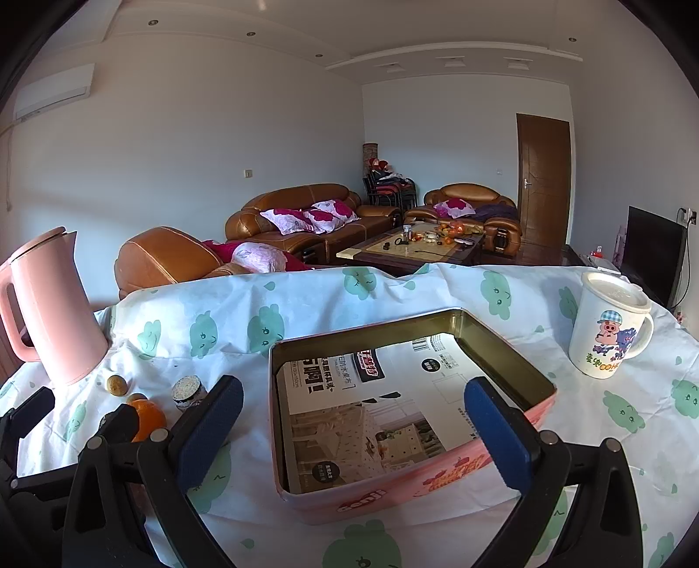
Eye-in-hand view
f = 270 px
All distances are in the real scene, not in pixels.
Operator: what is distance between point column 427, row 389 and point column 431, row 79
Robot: 484 cm
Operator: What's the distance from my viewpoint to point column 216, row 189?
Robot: 223 cm
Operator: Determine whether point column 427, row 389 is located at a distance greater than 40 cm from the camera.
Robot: no
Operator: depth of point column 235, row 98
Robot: 205 cm
